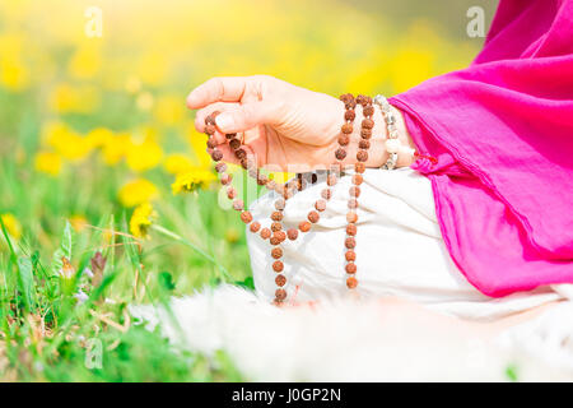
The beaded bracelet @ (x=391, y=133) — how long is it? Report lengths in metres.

Probably 0.058 m.

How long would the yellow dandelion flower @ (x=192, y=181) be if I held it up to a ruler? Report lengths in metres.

Maybe 0.039 m.

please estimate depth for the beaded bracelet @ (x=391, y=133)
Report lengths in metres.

0.808 m from the camera.

